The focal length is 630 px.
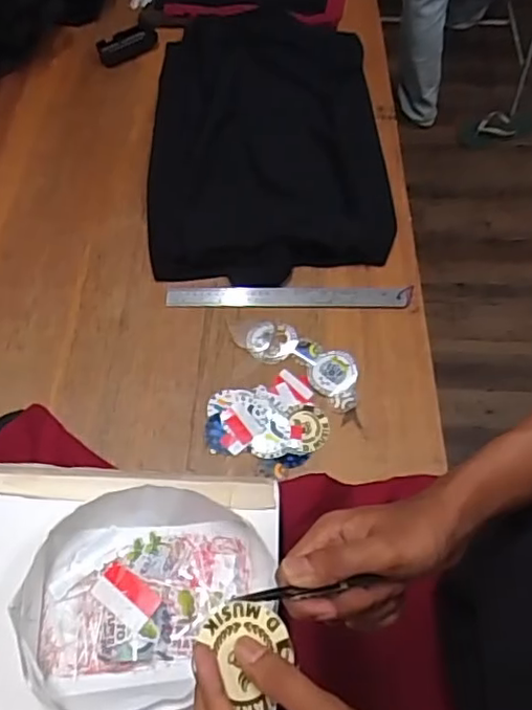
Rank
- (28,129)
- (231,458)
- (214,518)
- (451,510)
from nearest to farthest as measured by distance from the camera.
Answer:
1. (451,510)
2. (214,518)
3. (231,458)
4. (28,129)

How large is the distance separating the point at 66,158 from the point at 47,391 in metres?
0.396

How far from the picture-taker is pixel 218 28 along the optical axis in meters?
1.108

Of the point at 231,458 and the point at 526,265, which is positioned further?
the point at 526,265

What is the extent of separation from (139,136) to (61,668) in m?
0.791

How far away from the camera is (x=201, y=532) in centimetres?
55.6

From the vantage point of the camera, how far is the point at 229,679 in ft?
1.235

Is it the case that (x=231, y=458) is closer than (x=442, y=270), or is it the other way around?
(x=231, y=458)

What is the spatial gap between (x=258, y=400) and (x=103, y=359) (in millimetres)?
213

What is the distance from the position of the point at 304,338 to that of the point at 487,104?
6.088 feet

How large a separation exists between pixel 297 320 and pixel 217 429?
0.617 ft

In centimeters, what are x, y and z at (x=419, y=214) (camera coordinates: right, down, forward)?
(47.5, -44.1, 194.4)

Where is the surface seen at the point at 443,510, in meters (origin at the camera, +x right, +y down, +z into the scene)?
(0.117, 0.102, 0.429)

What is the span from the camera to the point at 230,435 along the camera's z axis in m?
0.776

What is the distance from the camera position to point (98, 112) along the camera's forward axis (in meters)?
1.019

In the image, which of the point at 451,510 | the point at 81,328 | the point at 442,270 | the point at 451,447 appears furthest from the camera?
the point at 442,270

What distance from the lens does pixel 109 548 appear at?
54.4 cm

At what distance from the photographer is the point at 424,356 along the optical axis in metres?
0.839

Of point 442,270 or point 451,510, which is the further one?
point 442,270

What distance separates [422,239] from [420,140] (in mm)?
450

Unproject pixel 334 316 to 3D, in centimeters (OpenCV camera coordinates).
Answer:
(9.3, -5.4, 85.9)

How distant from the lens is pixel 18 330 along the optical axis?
82.8 centimetres

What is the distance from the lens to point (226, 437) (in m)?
0.775
